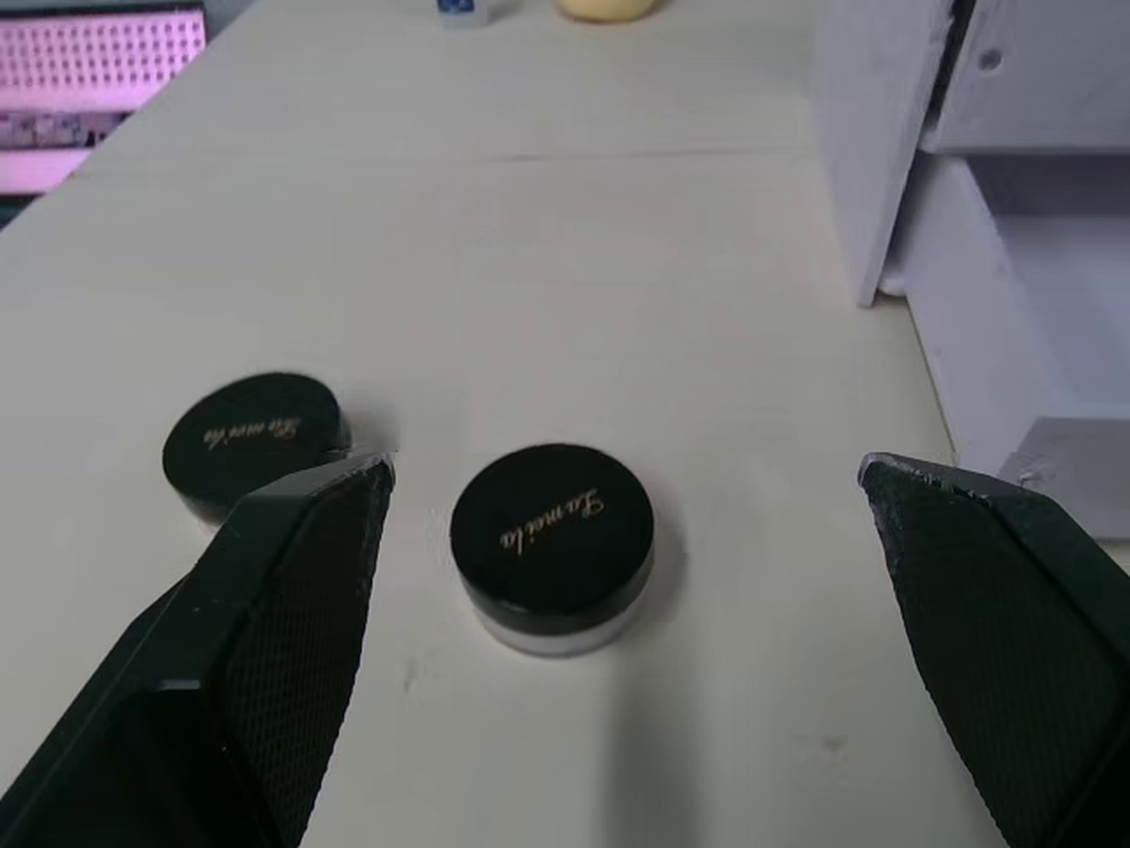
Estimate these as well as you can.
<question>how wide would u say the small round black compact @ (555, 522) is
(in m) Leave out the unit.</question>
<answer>0.049</answer>
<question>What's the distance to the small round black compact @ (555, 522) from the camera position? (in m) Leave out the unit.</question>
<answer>0.176</answer>
